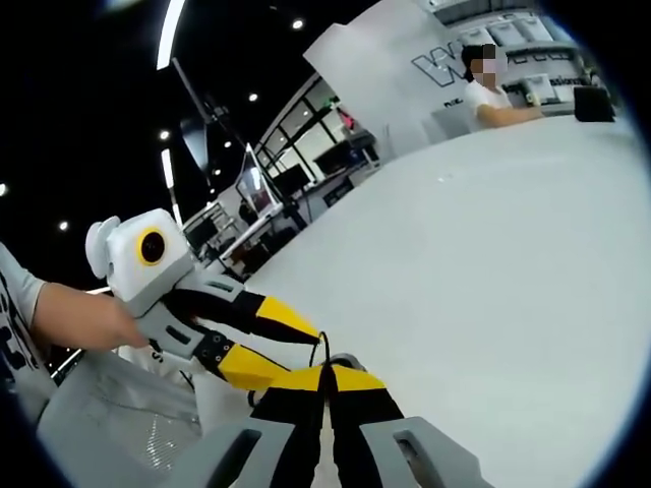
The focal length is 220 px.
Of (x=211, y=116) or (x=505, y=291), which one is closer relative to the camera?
(x=505, y=291)

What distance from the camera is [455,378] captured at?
3.82 inches

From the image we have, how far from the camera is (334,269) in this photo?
0.311 m

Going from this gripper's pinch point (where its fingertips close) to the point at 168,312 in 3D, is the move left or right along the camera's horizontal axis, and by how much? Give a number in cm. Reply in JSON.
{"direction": "left", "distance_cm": 11.8}

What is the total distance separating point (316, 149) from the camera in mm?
3253

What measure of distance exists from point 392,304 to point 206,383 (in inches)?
10.84

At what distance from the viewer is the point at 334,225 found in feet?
1.672

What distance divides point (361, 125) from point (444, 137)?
0.895 meters

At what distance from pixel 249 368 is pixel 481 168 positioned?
0.444 metres

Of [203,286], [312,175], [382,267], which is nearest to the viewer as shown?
[203,286]

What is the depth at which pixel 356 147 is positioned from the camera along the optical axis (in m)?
2.107

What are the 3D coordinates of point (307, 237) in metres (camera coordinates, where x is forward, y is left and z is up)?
(0.560, 0.052, 0.055)

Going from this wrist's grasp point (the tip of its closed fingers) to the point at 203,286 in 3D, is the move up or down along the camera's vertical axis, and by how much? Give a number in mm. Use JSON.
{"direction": "up", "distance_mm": 40}

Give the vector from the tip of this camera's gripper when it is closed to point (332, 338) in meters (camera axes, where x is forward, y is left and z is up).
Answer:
(0.068, 0.000, -0.013)

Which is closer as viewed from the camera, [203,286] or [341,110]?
[203,286]

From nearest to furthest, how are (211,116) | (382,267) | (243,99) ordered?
(382,267) → (211,116) → (243,99)

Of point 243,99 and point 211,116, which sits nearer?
point 211,116

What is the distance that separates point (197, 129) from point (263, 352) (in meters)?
0.631

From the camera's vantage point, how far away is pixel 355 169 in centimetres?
200.2

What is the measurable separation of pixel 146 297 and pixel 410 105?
82.44 inches

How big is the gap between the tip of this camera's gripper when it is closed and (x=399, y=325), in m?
0.064

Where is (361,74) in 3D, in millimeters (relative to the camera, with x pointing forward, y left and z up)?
(1476, -325, 1756)

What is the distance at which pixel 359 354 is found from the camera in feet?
0.522

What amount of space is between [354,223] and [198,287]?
34.5 cm

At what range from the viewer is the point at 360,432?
4.9cm

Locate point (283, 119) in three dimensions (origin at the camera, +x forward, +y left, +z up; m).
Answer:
(3.090, 0.761, 2.397)

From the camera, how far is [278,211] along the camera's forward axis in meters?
0.633
